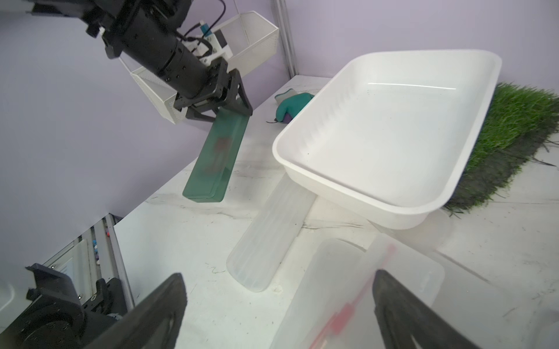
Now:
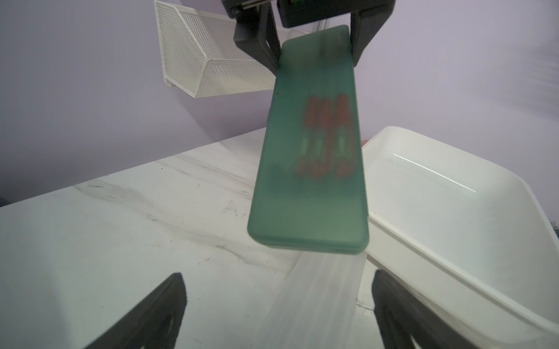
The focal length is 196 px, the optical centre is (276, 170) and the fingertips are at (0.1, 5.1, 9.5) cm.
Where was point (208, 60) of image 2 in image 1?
[164, 101]
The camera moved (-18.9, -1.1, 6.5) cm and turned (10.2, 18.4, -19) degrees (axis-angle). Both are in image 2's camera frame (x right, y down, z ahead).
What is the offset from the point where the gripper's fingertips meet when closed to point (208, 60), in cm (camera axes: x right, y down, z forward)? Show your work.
Match in image 1: (164, 101)
Lens distortion: small
Corrected for the turn = (164, 101) rotated by (-10.2, -18.4, 19) degrees = (104, 77)
Disparity in x = 104 − 208 = -104 px
Pixels from centre = 104 − 276 = -172 px
Depth = (focal length × move right − pixels from centre × move ahead) ÷ disparity = (196 × (-18.9) − (-172) × 6.5) ÷ (-104) = (-3704.4 − (-1118)) ÷ (-104) = -2586.4 ÷ (-104) = 24.9 cm
Right of the camera ≈ -8.6 cm
Down from the camera ≈ -13.2 cm
Offset = (right, down, depth) − fingertips = (-8.6, -13.2, 24.9) − (0.1, 5.1, 9.5) = (-8.7, -18.3, 15.4) cm
Is that point where the fingertips would close? no
